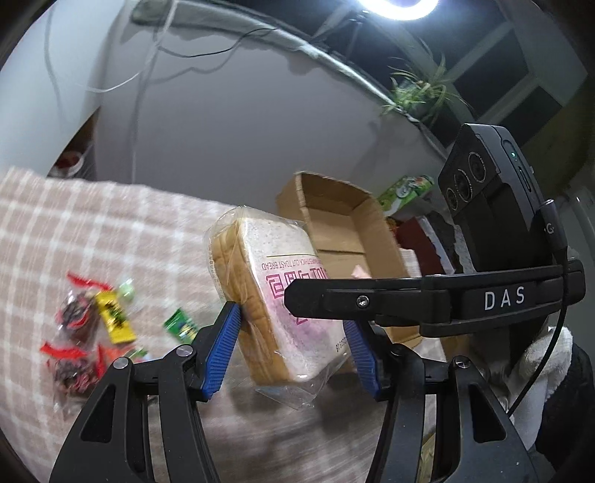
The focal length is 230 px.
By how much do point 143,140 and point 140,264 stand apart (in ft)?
1.82

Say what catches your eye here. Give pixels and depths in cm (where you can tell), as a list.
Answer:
- potted plant (420, 93): 49.1 cm
- cardboard box (335, 208): 38.8 cm
- checked tablecloth (93, 227)

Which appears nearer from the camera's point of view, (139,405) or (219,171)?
(139,405)

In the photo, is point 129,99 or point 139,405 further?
point 129,99

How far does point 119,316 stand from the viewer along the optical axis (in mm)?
149

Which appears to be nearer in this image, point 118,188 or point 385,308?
point 385,308

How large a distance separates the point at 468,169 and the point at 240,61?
1.815 feet

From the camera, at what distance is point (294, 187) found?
0.924 feet

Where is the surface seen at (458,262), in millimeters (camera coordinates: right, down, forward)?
(938, 88, 1051)

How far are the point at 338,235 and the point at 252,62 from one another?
1.526 ft

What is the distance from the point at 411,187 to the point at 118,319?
978 mm

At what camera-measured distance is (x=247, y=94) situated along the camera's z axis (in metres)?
0.49

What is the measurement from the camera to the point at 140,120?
0.46 meters

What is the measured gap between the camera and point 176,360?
67 millimetres

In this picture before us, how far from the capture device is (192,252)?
9.03 inches

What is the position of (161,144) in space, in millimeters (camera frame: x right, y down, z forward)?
(-395, -306, 552)

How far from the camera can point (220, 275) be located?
0.12m

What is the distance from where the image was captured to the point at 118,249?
0.18 metres
